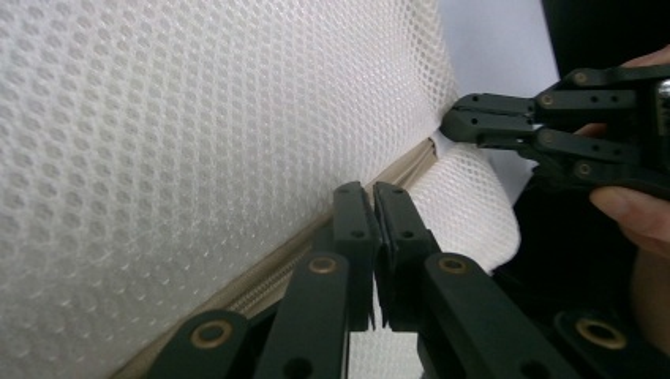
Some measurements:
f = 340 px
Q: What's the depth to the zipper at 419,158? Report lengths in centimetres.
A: In this image, the depth of the zipper at 419,158 is roughly 16.3 centimetres.
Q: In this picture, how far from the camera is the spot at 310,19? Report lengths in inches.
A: The depth of the spot at 310,19 is 5.0 inches.
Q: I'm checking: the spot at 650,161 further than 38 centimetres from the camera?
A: No.
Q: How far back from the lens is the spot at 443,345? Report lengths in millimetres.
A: The z-distance from the camera to the spot at 443,345 is 69 millimetres.
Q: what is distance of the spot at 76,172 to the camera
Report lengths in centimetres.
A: The spot at 76,172 is at a depth of 7.9 centimetres.
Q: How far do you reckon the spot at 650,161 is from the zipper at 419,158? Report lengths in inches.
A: The straight-line distance between the spot at 650,161 and the zipper at 419,158 is 4.1 inches.
